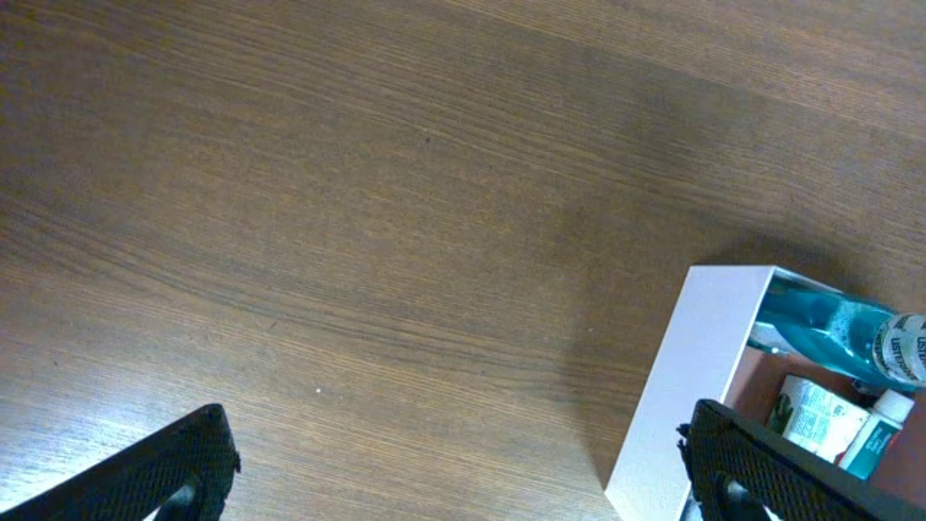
How far to go forward till I'm level with the teal bottle, in centimetres?
Approx. 11.9cm.
I'm aiming for the teal bottle: left or right from here?
Pretty sure it's right.
